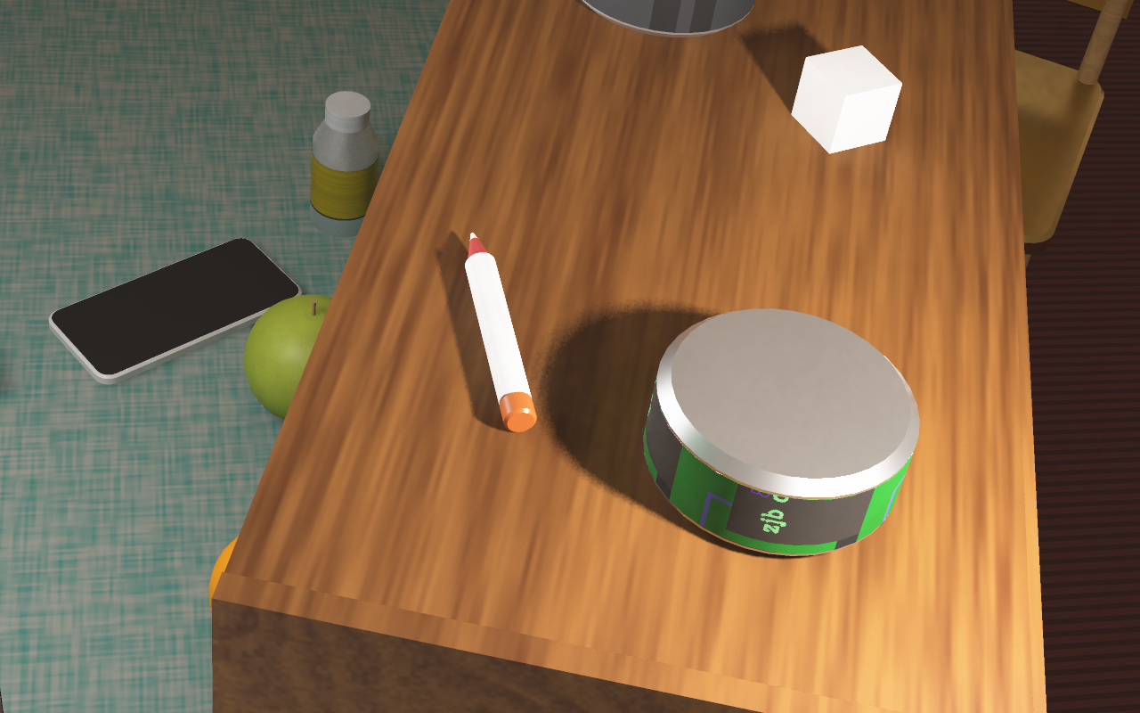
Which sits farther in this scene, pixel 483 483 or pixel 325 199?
pixel 325 199

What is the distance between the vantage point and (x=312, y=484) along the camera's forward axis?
569 millimetres

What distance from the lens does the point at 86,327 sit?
3.812ft

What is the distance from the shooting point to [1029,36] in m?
3.43

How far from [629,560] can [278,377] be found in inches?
22.08

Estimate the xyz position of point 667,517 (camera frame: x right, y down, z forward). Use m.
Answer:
(0.031, 0.051, 0.578)

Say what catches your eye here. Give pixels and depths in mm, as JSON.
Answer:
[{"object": "phone", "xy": [171, 310], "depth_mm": 1183}, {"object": "can", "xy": [779, 431], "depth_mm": 563}]

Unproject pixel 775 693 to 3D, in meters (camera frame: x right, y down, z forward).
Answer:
(0.060, 0.098, 0.532)

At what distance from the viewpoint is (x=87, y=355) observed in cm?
114.4

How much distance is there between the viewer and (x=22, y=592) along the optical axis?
1.01 m

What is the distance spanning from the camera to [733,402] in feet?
1.87

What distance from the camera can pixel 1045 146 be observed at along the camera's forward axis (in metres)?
2.34

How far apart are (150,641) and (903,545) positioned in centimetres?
54.5

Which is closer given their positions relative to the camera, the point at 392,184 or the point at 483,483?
the point at 483,483

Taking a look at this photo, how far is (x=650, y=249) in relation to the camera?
0.68 meters

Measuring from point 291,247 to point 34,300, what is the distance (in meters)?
0.18

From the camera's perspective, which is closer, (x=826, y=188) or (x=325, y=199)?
(x=826, y=188)

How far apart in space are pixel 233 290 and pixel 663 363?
0.67 meters
